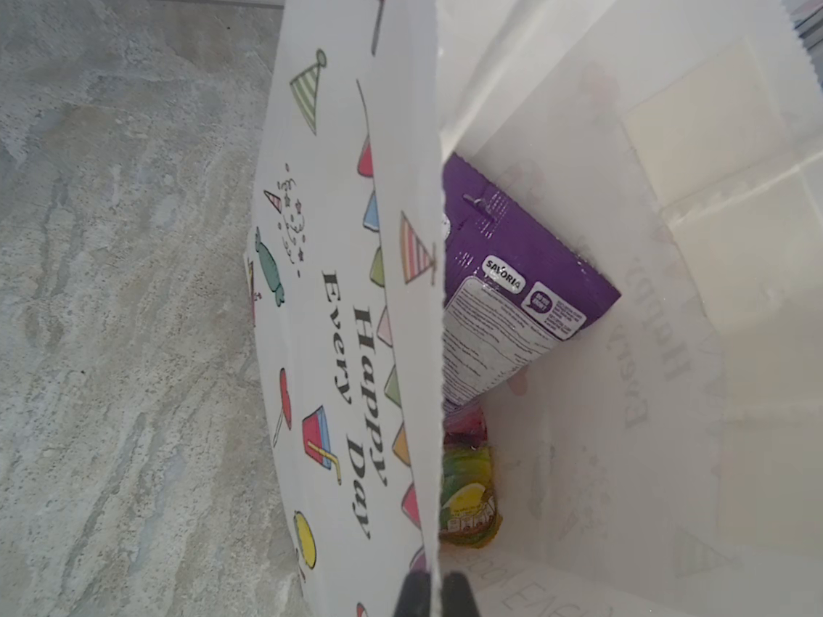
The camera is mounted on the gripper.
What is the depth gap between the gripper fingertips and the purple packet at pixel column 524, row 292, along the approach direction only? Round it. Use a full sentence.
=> Ignoring sideways offset, the purple packet at pixel column 524, row 292 is ahead of the fingertips along the approach axis by 15cm.
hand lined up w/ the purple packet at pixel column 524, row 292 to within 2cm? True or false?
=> False.
